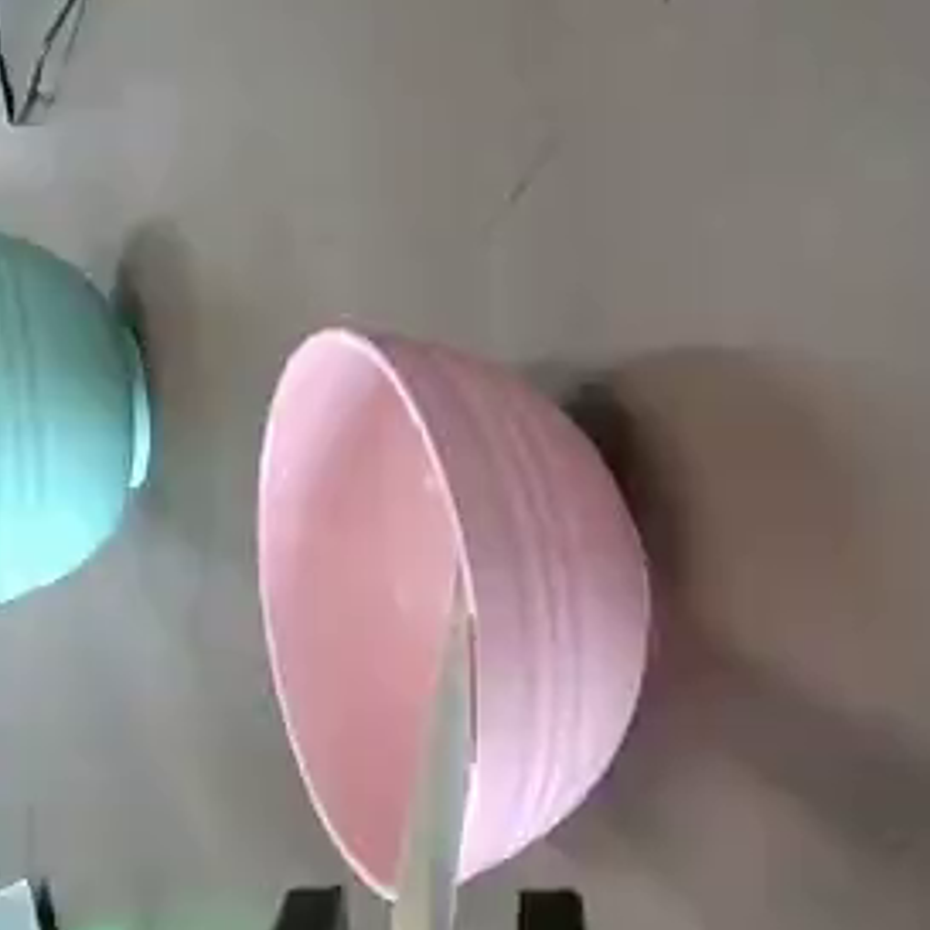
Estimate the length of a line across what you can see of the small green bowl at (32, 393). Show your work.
True size ≈ 16.6 cm
Edge pixels: (9, 237), (52, 582)
Size in pixels = √((52 - 9)² + (582 - 237)²) = 348 px
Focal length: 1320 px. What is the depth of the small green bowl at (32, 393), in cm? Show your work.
Depth = focal length × true size / size in pixels = 1320 × 16.6 / 348 = 63.0 cm
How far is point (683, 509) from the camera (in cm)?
26.5
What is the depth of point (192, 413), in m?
0.597
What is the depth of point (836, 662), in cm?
22.9
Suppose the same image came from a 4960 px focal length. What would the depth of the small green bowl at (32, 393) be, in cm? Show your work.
Depth = focal length × true size / size in pixels = 4960 × 16.6 / 348 = 236.6 cm
